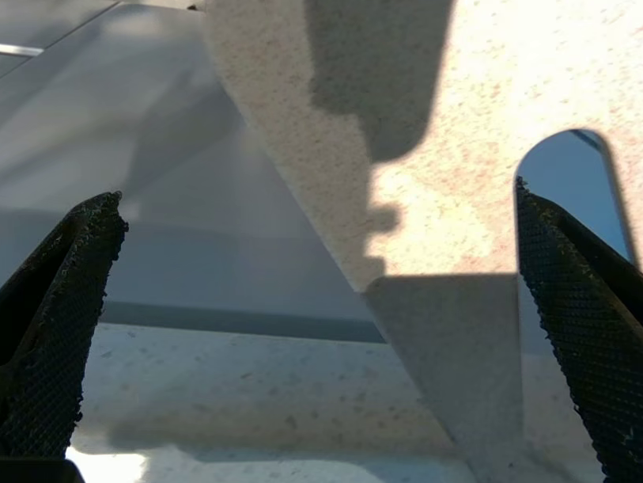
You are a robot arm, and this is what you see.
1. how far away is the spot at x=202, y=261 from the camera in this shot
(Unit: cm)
approximately 22.3 cm
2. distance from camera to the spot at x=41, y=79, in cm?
approximately 38.0 cm
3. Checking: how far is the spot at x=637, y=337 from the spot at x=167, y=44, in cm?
approximately 55.3 cm
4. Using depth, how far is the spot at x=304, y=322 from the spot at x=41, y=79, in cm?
approximately 32.2 cm
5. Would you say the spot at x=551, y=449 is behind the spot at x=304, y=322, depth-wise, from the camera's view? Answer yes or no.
no
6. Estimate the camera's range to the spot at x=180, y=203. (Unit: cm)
approximately 26.0 cm
